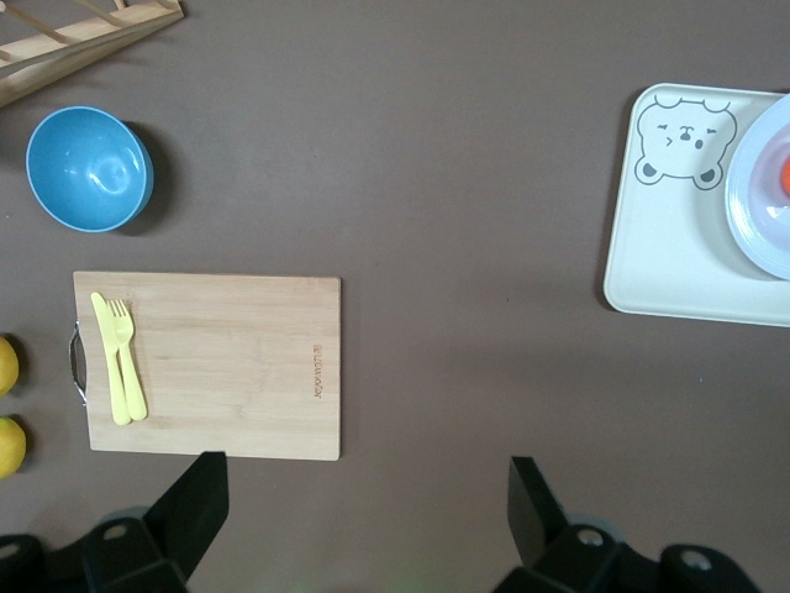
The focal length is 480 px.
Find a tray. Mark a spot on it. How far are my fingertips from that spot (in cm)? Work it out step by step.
Where the fingertips would meet: at (368, 482), depth ~ 16.4 cm
Tray: at (678, 247), depth ~ 57.8 cm
Ahead = object depth - fingertip depth = 57.8 - 16.4 = 41.4 cm
Right of the fingertips ~ 35.0 cm
Down from the fingertips ~ -12.8 cm
Straight-line distance = sqrt(ahead**2 + right**2 + down**2) = sqrt(41.4**2 + 35.0**2 + (-12.8)**2) = 55.7 cm
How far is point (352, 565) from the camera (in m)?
0.658
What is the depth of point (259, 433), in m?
0.616
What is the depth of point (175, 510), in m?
0.118
